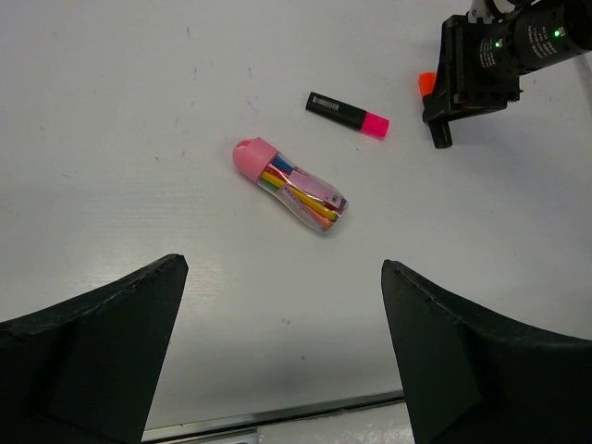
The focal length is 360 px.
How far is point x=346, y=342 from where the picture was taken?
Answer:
386 mm
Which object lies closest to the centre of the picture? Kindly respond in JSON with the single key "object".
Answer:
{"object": "clear container with a pink rounded top, holding colourful sticks"}
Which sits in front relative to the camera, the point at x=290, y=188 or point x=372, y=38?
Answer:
the point at x=290, y=188
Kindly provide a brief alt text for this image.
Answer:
Colourful stationery on a pale tabletop, viewed between two dark gripper fingers.
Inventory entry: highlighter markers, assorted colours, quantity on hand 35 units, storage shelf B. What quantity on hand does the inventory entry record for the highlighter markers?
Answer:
The entry records a quantity on hand of 35 units.
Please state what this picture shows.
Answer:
The picture shows a pale tabletop bearing a pink-topped clear container of colourful sticks and a black marker with a pink end, while a black mechanical gripper at the upper right is at a black and orange object and two dark gripper fingers appear in the foreground.
